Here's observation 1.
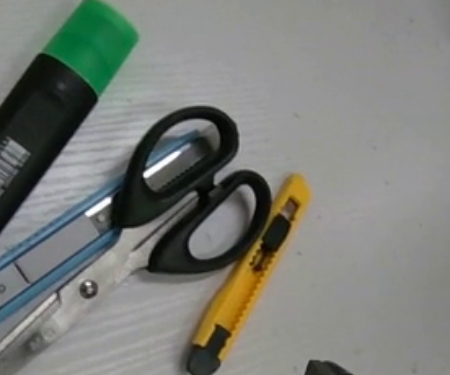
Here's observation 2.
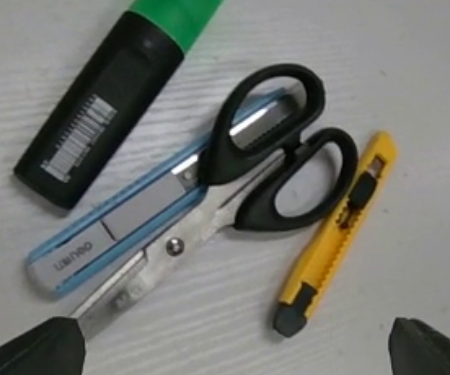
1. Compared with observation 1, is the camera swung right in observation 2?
No
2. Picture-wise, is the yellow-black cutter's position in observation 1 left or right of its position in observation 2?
Left
